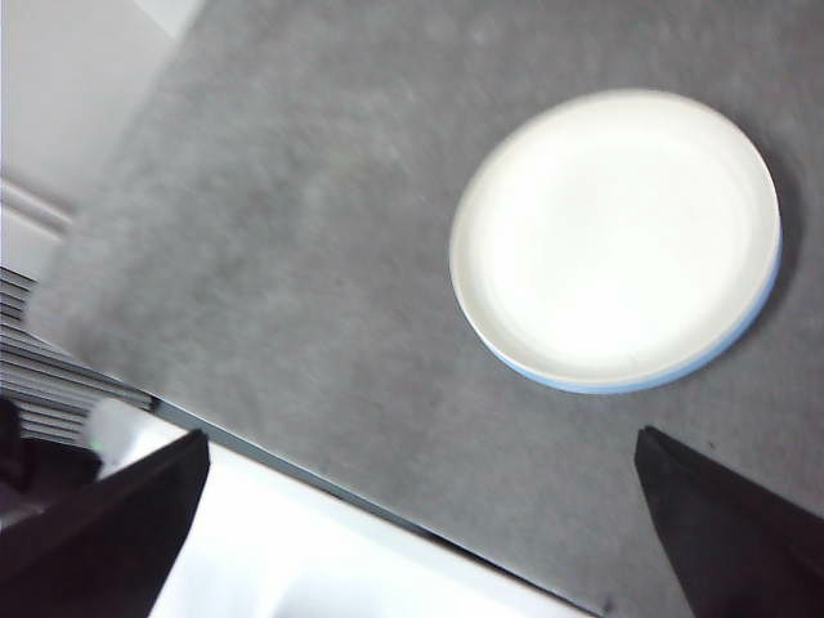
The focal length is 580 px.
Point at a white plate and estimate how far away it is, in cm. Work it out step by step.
Location: (616, 247)
Opposite edges: (451, 241), (779, 241)
Size in the image = 779 - 451 = 328 px
True size ≈ 21.0 cm
Depth = focal length × true size / size in the image = 580 × 21.0 / 328 = 37.1 cm
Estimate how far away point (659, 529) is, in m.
0.112
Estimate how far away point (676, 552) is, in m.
0.106
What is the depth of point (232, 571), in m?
0.441
